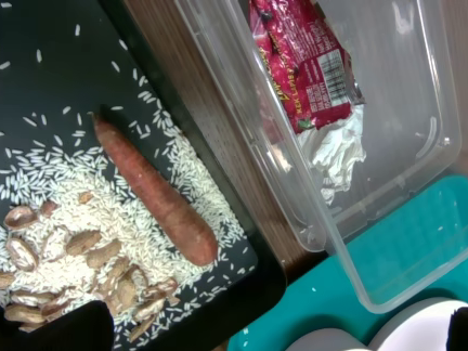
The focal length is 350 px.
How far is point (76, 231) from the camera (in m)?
0.237
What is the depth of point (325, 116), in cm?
23.4
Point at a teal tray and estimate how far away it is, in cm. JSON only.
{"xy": [320, 304], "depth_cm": 35.5}
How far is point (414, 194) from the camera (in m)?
0.347
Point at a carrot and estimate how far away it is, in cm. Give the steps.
Position in the image: (183, 223)
Endpoints: (93, 117), (212, 260)
Size in pixels = sqrt((212 - 93)^2 + (260 - 117)^2) = 186 px
True size: about 12.4 cm
Depth = focal length * true size / size in pixels = 350 * 12.4 / 186 = 23.3 cm
